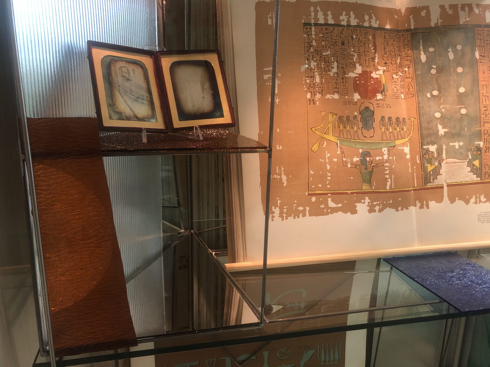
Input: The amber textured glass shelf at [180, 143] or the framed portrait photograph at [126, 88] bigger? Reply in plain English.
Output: The amber textured glass shelf is bigger in reality.
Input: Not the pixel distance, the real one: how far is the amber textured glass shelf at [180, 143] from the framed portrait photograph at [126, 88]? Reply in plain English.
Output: It's about 89 millimetres.
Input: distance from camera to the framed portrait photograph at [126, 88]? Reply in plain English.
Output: Somewhere near 479 millimetres.
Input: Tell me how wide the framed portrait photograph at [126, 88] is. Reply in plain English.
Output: Close to 79 millimetres.
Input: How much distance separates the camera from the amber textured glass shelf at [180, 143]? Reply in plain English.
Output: I'd estimate 461 millimetres.
